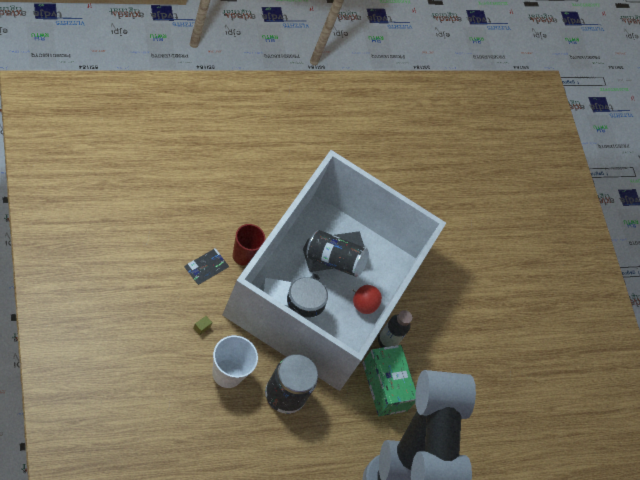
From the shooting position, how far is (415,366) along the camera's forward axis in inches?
106.38

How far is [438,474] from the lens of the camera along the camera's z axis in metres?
2.186

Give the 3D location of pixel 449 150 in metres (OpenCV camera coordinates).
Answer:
(0.316, -0.218, 3.005)

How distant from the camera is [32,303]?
2.552 meters

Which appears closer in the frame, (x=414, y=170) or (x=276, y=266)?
(x=276, y=266)

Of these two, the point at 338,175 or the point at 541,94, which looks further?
the point at 541,94

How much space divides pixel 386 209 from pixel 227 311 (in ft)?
1.408

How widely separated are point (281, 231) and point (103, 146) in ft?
1.535

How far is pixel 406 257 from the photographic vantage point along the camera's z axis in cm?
282.6

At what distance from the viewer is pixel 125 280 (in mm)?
2629

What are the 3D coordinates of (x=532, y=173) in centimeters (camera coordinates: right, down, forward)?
(52.4, -16.4, 303.4)

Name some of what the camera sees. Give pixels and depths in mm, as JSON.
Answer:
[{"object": "bottle", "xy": [395, 329], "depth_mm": 2624}, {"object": "jar", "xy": [291, 383], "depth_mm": 2477}]

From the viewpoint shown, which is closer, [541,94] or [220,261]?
[220,261]

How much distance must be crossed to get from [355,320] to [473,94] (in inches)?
29.07

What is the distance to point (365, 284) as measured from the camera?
9.073 ft

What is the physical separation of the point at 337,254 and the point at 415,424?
18.37 inches

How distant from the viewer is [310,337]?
8.271 feet

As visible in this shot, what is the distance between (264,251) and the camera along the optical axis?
8.368ft
